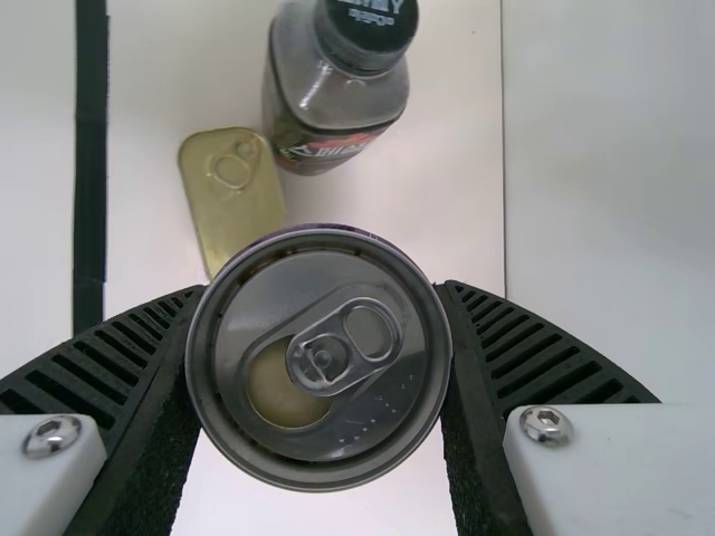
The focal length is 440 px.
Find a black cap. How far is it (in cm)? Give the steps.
Position in the image: (365, 36)
Endpoints: (317, 37), (412, 37)
Apparent size = 412 - 317 = 95 px
True size ≈ 3.7 cm
Distance from the camera = focal length · true size / apparent size = 440 · 3.7 / 95 = 17.1 cm
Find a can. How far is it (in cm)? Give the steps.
Position in the image: (318, 345)
Endpoints: (200, 418), (437, 299)
Apparent size = √((437 - 200)² + (418 - 299)²) = 265 px
True size ≈ 5.5 cm
Distance from the camera = focal length · true size / apparent size = 440 · 5.5 / 265 = 9.1 cm
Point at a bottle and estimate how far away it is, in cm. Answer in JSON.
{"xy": [336, 84], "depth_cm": 19.1}
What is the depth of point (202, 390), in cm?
8.9
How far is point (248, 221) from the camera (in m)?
0.266
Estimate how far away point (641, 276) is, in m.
0.254
